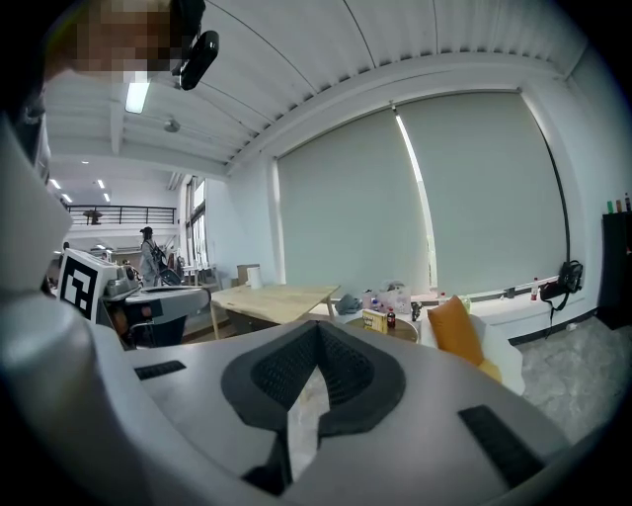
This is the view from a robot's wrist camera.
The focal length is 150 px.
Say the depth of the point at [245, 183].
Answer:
2.28 metres.
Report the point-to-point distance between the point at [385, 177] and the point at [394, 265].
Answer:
0.91 metres.
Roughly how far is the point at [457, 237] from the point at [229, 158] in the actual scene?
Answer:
3.55 metres.
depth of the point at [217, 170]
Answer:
2.32 metres.
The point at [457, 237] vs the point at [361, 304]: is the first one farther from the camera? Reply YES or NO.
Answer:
NO.
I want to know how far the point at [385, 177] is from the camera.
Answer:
1.38 metres.
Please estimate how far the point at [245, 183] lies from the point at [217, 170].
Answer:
0.75 metres.
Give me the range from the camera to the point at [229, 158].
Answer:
2.31 metres.
